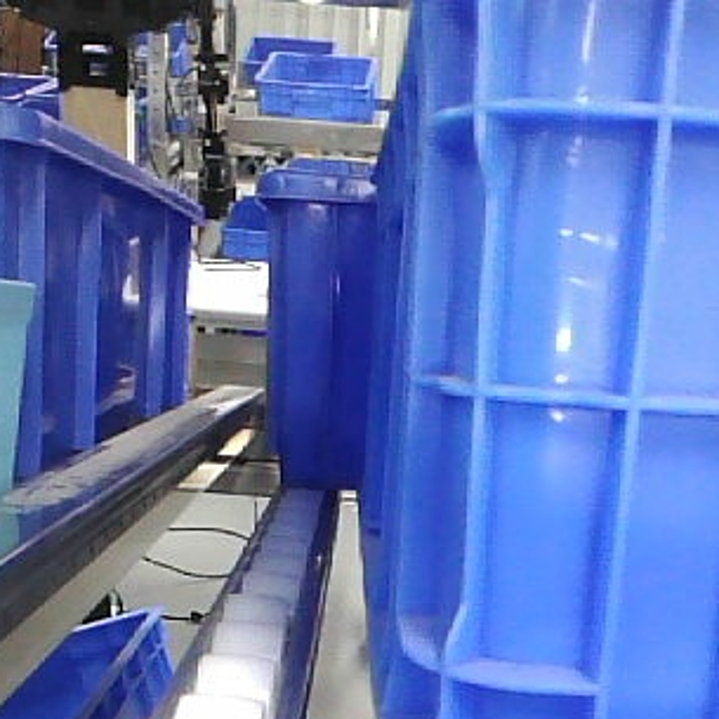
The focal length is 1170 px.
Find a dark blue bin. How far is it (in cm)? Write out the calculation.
Pixel: (321, 218)
Opposite edges: (317, 175), (317, 486)
Size in the image = 486 - 175 = 311 px
Actual size ~ 16.5 cm
Distance = focal length * actual size / size in the image = 1170 * 16.5 / 311 = 62.1 cm
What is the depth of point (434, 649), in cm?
25.1
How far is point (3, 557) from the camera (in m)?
0.385
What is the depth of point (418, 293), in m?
0.244
